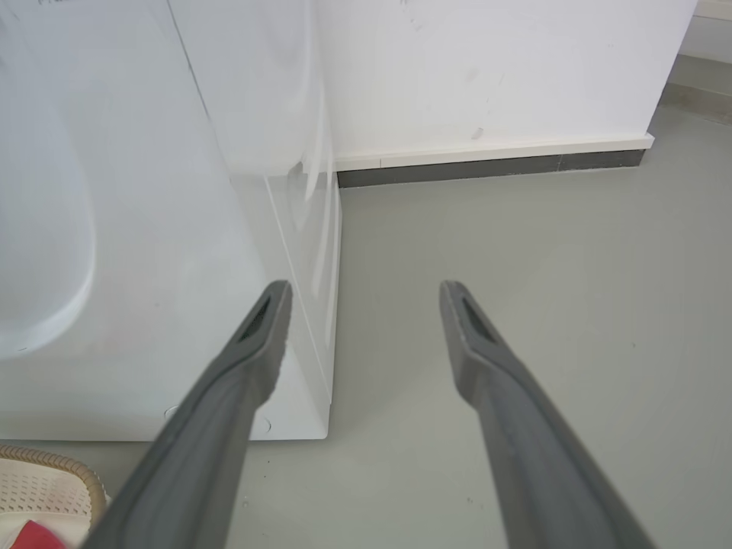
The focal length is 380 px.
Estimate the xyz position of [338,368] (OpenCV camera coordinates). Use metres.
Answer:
(-0.041, 0.140, 0.562)

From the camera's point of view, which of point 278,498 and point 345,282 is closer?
point 278,498

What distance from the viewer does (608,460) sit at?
434 millimetres

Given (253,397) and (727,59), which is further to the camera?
(727,59)

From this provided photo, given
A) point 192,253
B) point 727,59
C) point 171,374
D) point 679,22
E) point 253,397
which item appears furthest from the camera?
point 727,59

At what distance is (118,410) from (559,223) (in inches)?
30.60

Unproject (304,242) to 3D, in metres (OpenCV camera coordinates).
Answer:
(-0.064, -0.034, 0.391)

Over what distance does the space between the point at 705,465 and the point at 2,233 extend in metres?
0.712

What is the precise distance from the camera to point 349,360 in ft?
1.880

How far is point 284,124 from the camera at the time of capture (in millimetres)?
336

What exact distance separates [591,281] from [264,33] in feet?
1.986

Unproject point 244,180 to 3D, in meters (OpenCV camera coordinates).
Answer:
(-0.073, -0.057, 0.224)

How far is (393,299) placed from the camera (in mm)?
650

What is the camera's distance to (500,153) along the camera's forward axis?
82.4 cm

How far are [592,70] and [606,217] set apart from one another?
286 millimetres

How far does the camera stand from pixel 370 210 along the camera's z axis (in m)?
0.832

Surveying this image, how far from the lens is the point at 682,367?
0.507 metres

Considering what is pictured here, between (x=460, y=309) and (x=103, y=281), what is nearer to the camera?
(x=460, y=309)

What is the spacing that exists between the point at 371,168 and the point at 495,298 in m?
0.432

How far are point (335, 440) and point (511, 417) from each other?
0.458 m

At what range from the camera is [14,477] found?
0.370 meters

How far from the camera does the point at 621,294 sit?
1.980 feet

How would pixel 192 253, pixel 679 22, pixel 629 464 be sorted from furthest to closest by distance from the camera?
pixel 679 22
pixel 629 464
pixel 192 253
